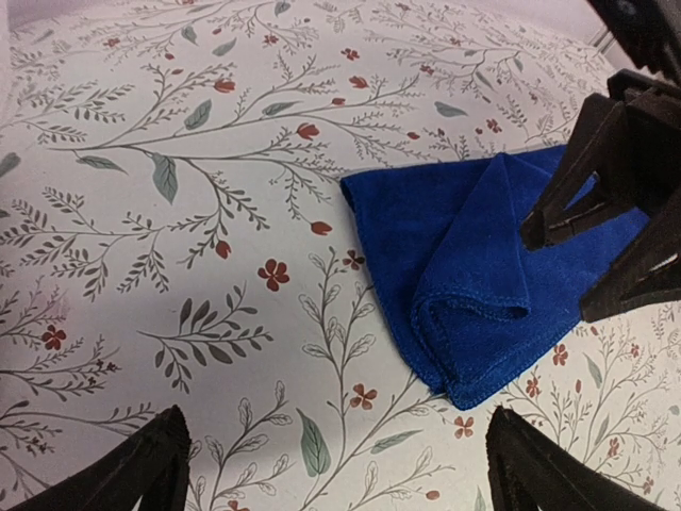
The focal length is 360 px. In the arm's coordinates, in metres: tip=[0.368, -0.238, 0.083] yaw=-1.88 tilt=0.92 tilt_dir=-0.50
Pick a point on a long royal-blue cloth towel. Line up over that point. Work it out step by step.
Long royal-blue cloth towel: at (476, 306)
Spot straight below the gripper: (301, 424)
Error right in the picture ~ 0.092 m
Error up in the picture ~ 0.061 m
Picture right, in the arm's axes = (cos(yaw), sin(yaw)) = (cos(-1.88), sin(-1.88)) = (-0.304, -0.953)
Picture up, in the arm's axes = (-sin(yaw), cos(yaw)) = (0.953, -0.304)
Move = error right * picture right + error up * picture up = 0.092 * (-0.304, -0.953) + 0.061 * (0.953, -0.304) = (0.030, -0.106) m
Target = tip + move = (0.368, -0.238) + (0.030, -0.106) = (0.398, -0.344) m
Distance to move = sqrt(0.030**2 + (-0.106)**2) = 0.110 m
Already lined up (within 0.02 m)? 0.110 >= 0.02, so no
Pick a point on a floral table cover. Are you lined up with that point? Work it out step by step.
Floral table cover: at (183, 268)
Spot straight below the gripper: (301, 424)
Error right in the picture ~ -0.066 m
Error up in the picture ~ 0.075 m
Picture right, in the arm's axes = (cos(yaw), sin(yaw)) = (cos(-1.88), sin(-1.88)) = (-0.304, -0.953)
Picture up, in the arm's axes = (-sin(yaw), cos(yaw)) = (0.953, -0.304)
Move = error right * picture right + error up * picture up = -0.066 * (-0.304, -0.953) + 0.075 * (0.953, -0.304) = (0.092, 0.040) m
Target = tip + move = (0.368, -0.238) + (0.092, 0.040) = (0.460, -0.198) m
Distance to move = sqrt(0.092**2 + 0.040**2) = 0.100 m
Lined up (within 0.02 m)? 0.100 >= 0.02, so no
